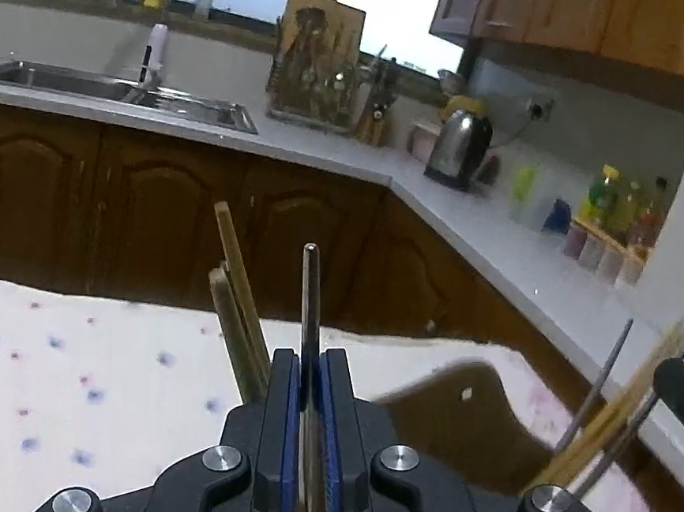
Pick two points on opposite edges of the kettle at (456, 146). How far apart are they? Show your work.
Physical span ≈ 13.7 cm
Edges: (437, 138), (482, 158)
Span in pixels = √((482 - 437)² + (158 - 138)²) = 49 px
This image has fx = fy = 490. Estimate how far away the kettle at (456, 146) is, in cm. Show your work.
Depth = focal length × physical span / span in pixels = 490 × 13.7 / 49 = 137.0 cm
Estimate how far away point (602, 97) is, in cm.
122.0
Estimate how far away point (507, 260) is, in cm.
81.5
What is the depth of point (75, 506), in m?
0.060
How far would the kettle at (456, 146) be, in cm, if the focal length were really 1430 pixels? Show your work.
Depth = focal length × physical span / span in pixels = 1430 × 13.7 / 49 = 399.8 cm
